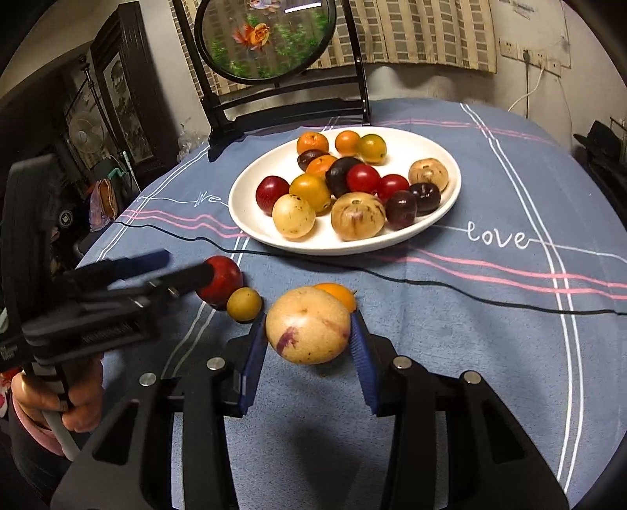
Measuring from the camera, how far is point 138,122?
110.3 centimetres

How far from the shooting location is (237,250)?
0.239 metres

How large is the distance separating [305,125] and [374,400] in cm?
52.4

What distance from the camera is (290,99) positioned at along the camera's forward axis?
3.299 ft

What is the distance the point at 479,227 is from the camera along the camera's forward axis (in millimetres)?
183

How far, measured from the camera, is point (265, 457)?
0.348 ft

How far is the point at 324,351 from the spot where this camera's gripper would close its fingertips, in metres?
0.031

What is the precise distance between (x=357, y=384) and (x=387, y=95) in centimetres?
110.8

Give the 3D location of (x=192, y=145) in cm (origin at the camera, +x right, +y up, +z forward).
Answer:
(-76.0, 71.4, 130.3)

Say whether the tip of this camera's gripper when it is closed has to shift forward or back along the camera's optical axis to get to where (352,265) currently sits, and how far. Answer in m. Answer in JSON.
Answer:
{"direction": "forward", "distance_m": 0.063}

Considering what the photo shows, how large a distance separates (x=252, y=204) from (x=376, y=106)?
1.393 feet

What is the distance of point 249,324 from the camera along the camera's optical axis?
180 millimetres

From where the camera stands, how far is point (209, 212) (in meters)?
0.293

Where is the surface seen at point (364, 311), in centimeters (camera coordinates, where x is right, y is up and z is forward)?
(3.8, -3.9, 16.3)

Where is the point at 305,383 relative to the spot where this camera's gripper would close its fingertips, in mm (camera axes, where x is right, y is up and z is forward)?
(-5, -44, 10)

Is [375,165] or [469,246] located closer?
[469,246]

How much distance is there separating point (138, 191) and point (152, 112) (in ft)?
2.306

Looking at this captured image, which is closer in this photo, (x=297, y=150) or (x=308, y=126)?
(x=297, y=150)

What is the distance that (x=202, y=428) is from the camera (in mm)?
46

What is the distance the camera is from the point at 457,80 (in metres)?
0.658

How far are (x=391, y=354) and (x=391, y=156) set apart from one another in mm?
274

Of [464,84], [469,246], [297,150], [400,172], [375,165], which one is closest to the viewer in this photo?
[469,246]

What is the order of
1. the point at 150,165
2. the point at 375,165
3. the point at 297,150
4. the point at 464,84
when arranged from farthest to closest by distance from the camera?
the point at 150,165
the point at 464,84
the point at 297,150
the point at 375,165

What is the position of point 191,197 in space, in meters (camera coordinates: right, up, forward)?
(-0.198, 0.097, 0.360)

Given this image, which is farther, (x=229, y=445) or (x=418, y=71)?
(x=418, y=71)

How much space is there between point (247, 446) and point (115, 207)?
205.4cm

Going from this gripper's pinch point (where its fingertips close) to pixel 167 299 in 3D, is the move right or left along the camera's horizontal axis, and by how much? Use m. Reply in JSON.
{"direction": "left", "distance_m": 0.082}
